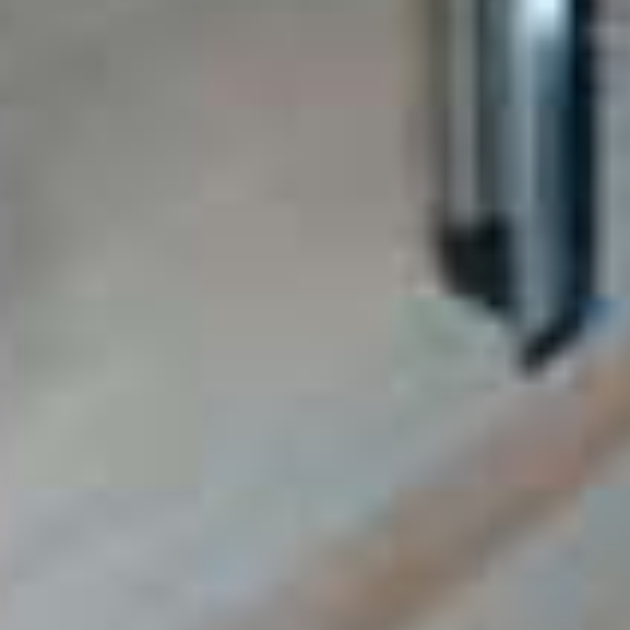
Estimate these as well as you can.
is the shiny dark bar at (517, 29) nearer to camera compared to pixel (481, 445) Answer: Yes
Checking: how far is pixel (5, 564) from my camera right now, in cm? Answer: I'd estimate 33.5 cm.
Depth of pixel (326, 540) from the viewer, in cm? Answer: 39.7 cm from the camera.
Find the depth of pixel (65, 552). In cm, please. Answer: Estimated at 34.4 cm.
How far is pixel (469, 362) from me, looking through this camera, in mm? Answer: Maybe 416 mm.
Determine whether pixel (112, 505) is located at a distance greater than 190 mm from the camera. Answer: Yes
